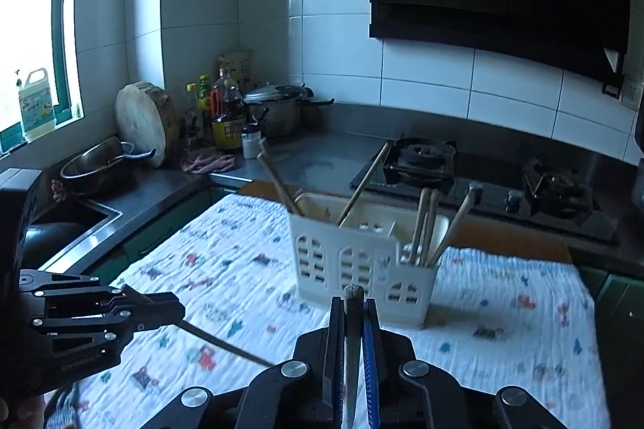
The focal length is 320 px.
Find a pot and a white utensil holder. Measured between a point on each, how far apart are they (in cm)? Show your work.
Pot: pixel (284, 100), depth ≈ 106.1 cm
White utensil holder: pixel (365, 252), depth ≈ 36.6 cm
Offset in the image plane ≈ 54.0 cm
Depth offset = 106.1 − 36.6 = 69.5 cm
Distance = √(offset in the image plane² + depth offset²) = √(54.0² + 69.5²) = 88.0 cm
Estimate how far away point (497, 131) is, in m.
1.002
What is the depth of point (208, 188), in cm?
91.3
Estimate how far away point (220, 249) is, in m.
0.554
